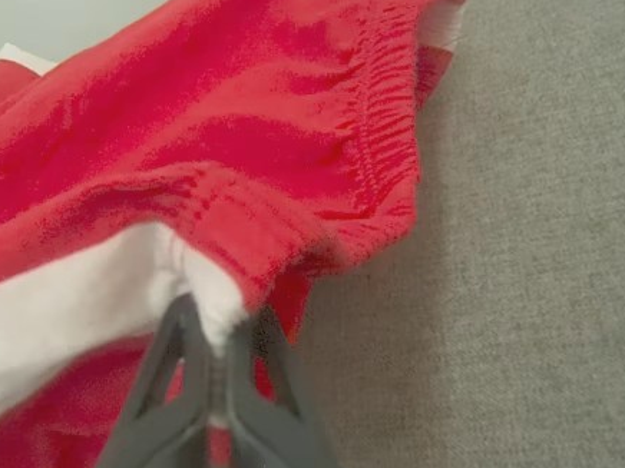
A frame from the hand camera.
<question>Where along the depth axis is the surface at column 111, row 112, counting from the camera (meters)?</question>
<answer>That's 0.229 m.</answer>
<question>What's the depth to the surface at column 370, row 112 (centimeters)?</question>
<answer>It's about 18.8 cm away.</answer>
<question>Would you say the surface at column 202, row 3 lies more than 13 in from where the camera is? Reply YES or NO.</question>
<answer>NO</answer>
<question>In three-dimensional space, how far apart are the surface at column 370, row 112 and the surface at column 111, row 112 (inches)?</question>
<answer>Straight line: 3.6 in.</answer>
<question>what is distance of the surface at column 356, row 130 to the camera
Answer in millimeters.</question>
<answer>185 mm from the camera.</answer>
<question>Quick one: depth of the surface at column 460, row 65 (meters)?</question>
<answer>Around 0.238 m.</answer>
